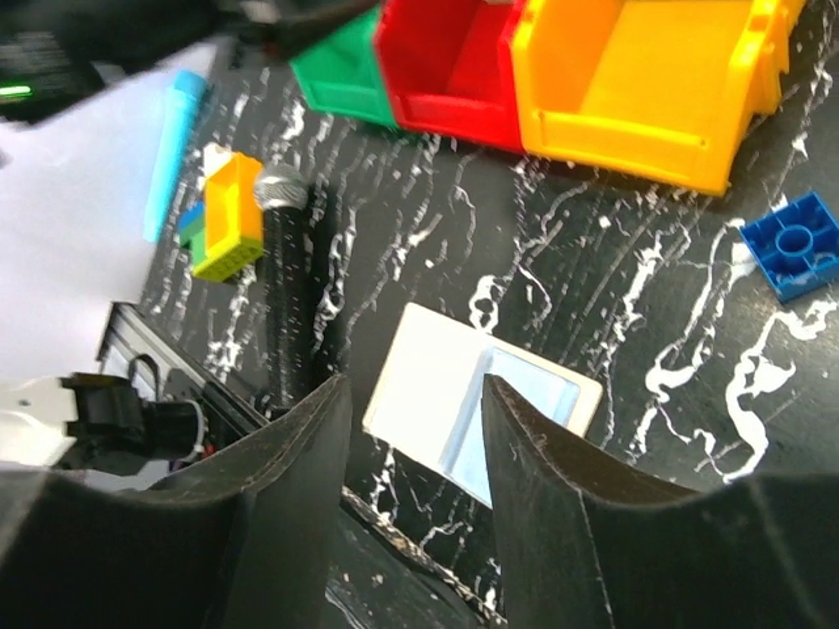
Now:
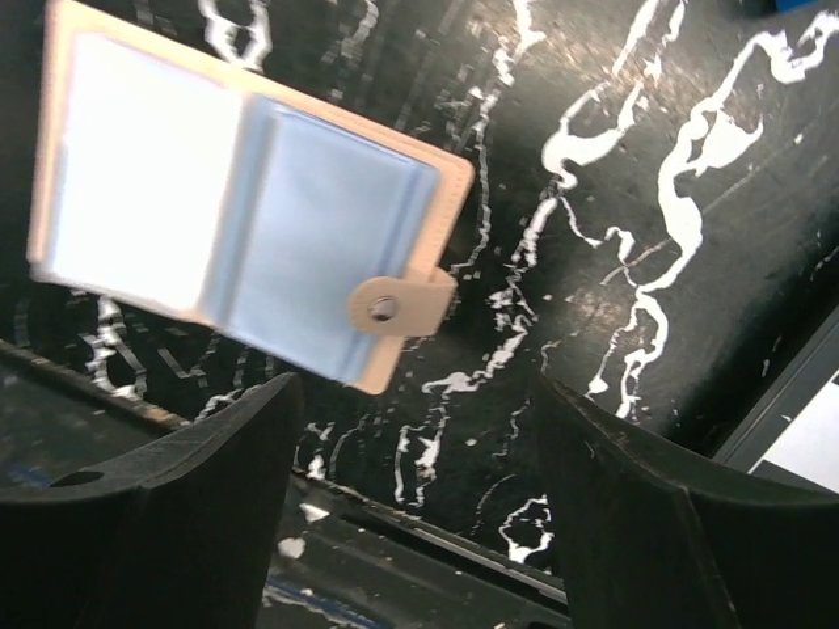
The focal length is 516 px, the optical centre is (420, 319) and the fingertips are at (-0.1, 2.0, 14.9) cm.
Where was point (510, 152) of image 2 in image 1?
[625, 379]
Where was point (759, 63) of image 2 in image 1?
[781, 329]
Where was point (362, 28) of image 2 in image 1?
[543, 313]
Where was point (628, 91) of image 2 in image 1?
[696, 344]
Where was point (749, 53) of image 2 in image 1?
[772, 323]
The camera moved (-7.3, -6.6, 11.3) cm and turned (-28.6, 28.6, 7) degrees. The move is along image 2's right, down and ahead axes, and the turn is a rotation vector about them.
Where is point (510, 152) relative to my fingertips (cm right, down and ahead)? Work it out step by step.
Same point in image 1: (625, 379)
Lens distortion: small
Without the rotation = (625, 379) rotated by (28.6, -28.6, -7) degrees = (347, 100)
Disparity in x = 347 - 510 = -163 px
Pixels from centre = 347 - 420 = -73 px
Depth = (focal length · move right - pixels from centre · move ahead) / disparity = (516 · (-7.3) - (-73) · 11.3) / (-163) = (-3766.8 - (-824.9)) / (-163) = -2941.9 / (-163) = 18.0 cm
Right of the camera = (x - centre x) · depth / focal length = (510 - 420) · 18.0 / 516 = 3.1 cm
Down from the camera = (y - centre y) · depth / focal length = (152 - 319) · 18.0 / 516 = -5.8 cm
Offset = (right, down, depth) - fingertips = (3.1, -5.8, 18.0) - (-0.1, 2.0, 14.9) = (3.2, -7.8, 3.1) cm
Is that point where the fingertips would close? no
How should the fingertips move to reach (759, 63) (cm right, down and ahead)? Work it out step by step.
Same point in image 1: (781, 329)
Lens distortion: small
Without the rotation = (781, 329) rotated by (28.6, -28.6, -7) degrees = (480, 43)
Disparity in x = 480 - 759 = -279 px
Pixels from centre = 480 - 420 = 60 px
Depth = (focal length · move right - pixels from centre · move ahead) / disparity = (516 · (-7.3) - 60 · 11.3) / (-279) = (-3766.8 - 678) / (-279) = -4444.8 / (-279) = 15.9 cm
Right of the camera ≈ 10.6 cm
Down from the camera ≈ -8.0 cm
Offset = (right, down, depth) - fingertips = (10.6, -8.0, 15.9) - (-0.1, 2.0, 14.9) = (10.7, -10.0, 1.0) cm
Is that point where the fingertips would close? no
